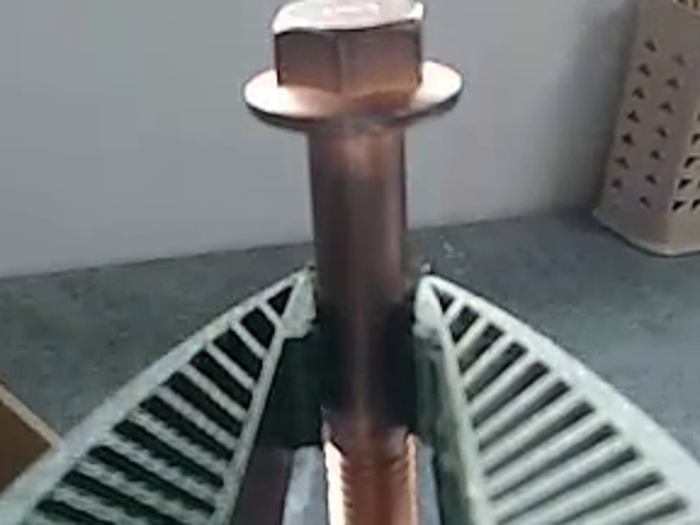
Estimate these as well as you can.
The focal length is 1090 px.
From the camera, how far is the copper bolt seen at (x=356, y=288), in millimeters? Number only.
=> 121
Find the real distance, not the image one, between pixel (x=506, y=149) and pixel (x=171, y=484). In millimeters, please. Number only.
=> 612
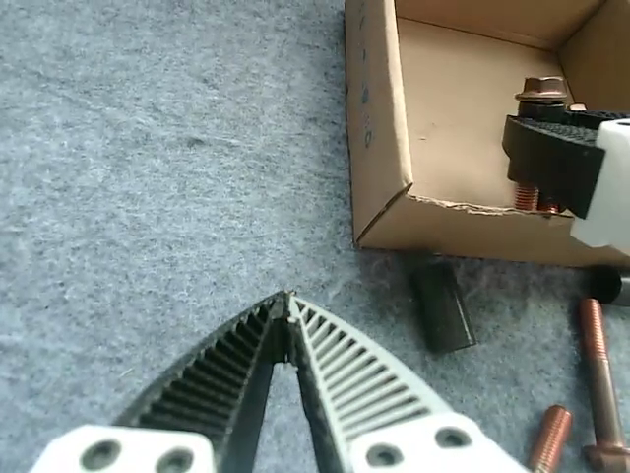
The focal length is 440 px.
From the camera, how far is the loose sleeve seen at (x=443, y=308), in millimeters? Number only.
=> 179
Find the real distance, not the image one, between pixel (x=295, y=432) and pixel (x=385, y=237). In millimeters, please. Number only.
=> 83
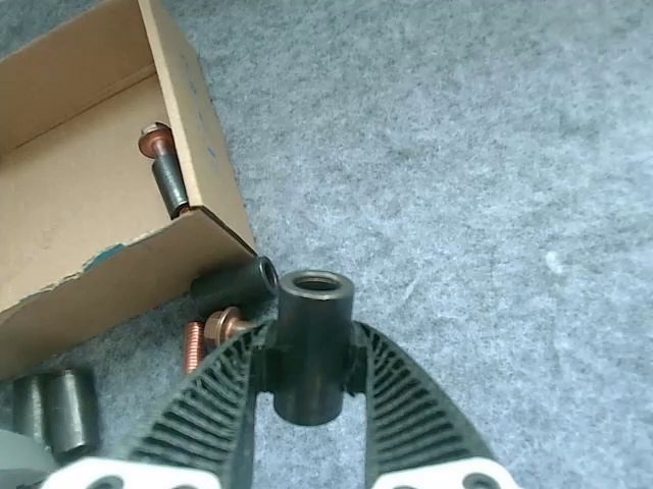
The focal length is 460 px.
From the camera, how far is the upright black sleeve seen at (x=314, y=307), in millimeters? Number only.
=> 101
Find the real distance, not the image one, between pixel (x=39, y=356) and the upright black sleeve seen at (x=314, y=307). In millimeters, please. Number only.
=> 181
